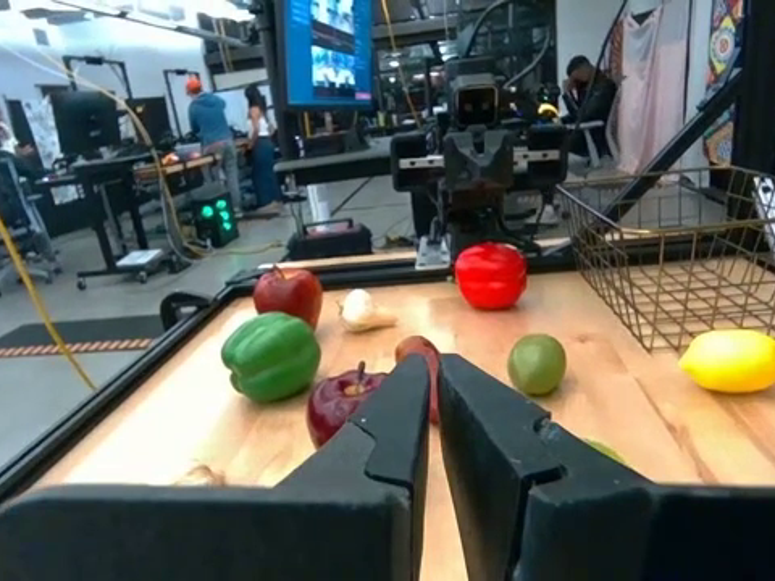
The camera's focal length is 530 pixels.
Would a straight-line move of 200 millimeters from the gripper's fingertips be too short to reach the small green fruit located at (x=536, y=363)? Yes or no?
yes
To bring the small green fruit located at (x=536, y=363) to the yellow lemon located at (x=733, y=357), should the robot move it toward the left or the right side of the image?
right
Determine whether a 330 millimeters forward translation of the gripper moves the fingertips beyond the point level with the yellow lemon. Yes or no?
yes
